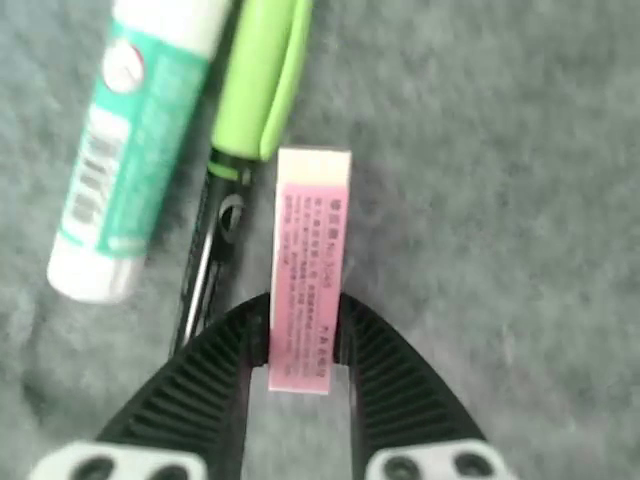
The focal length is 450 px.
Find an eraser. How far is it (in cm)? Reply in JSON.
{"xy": [310, 240], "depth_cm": 10.4}
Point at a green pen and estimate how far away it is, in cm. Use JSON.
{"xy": [262, 80], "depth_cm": 9.6}
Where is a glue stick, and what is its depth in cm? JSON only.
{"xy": [125, 171], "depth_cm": 9.5}
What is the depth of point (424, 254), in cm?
11.9
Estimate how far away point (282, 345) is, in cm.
11.3
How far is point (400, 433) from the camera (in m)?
0.084
